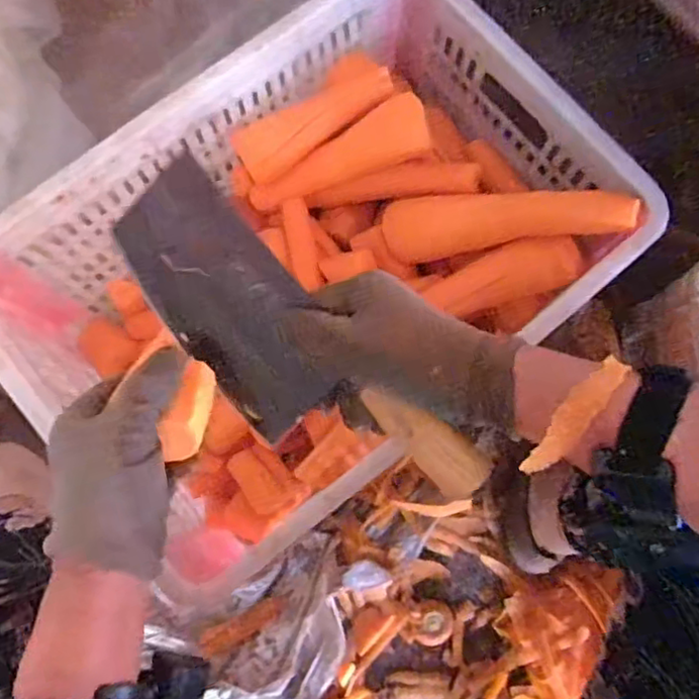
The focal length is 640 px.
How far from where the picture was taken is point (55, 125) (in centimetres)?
77.8

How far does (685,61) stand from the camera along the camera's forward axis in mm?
489

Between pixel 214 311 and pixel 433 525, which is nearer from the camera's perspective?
pixel 214 311

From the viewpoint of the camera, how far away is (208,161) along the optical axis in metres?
0.632

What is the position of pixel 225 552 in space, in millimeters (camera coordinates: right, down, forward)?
(-124, 203, 641)

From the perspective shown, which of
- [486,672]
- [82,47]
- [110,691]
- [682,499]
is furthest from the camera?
[82,47]

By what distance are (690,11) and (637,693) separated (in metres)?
0.465

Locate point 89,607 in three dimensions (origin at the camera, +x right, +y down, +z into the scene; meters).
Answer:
(-0.132, 0.131, 0.324)

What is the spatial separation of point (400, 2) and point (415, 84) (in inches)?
3.62

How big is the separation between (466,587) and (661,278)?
0.402m

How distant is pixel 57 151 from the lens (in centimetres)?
78.0

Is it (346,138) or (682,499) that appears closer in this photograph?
(682,499)

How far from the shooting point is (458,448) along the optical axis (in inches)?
14.13

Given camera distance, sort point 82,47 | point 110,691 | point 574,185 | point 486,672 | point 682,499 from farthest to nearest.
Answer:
point 82,47 → point 486,672 → point 574,185 → point 110,691 → point 682,499

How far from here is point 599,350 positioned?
794 mm

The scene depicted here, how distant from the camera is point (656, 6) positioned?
1.594 feet

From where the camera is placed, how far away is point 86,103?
81.1cm

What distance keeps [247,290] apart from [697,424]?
0.833 feet

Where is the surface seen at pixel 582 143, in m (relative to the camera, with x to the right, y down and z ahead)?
(0.205, -0.181, 0.563)

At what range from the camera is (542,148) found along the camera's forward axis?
0.612m

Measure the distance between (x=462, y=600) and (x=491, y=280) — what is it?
0.372 metres

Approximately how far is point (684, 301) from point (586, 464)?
1.349ft
